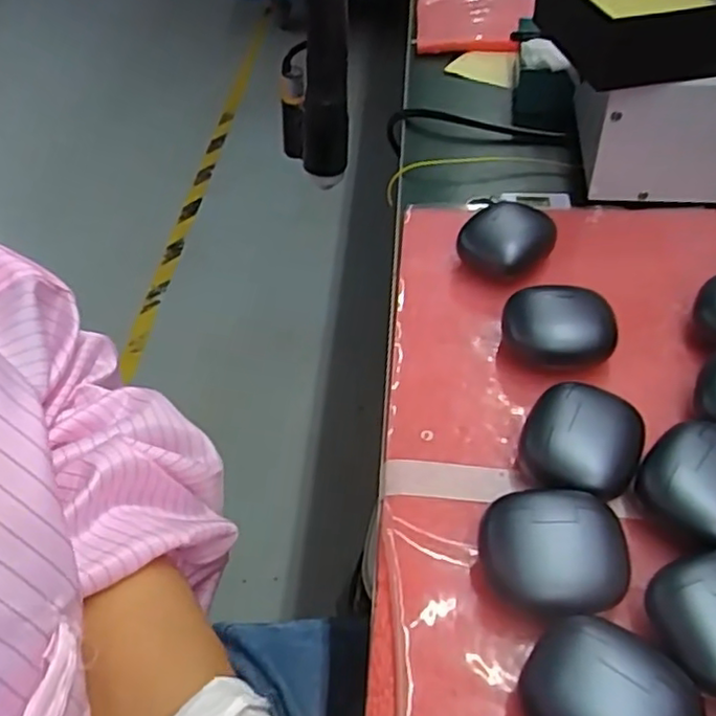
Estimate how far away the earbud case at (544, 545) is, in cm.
27.5
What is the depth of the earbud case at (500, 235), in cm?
41.2
